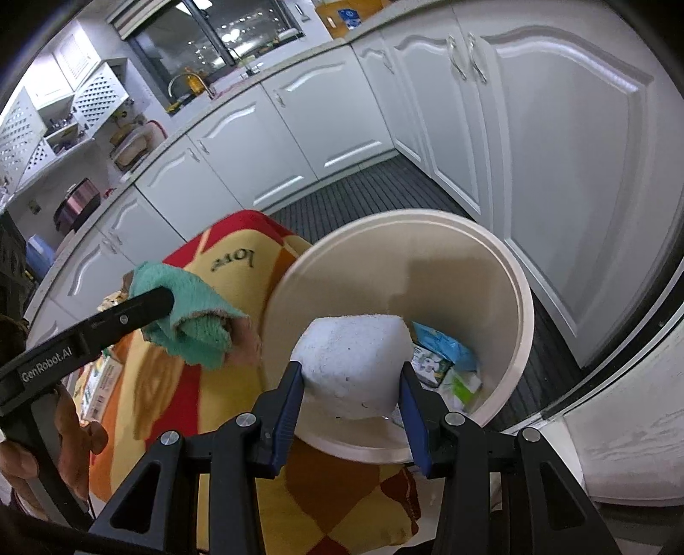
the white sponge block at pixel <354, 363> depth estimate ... 11.1 centimetres
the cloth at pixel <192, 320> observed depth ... 13.7 centimetres
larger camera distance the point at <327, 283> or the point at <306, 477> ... The point at <327, 283>
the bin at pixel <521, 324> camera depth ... 17.2 centimetres
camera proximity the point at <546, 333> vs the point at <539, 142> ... The point at <539, 142>
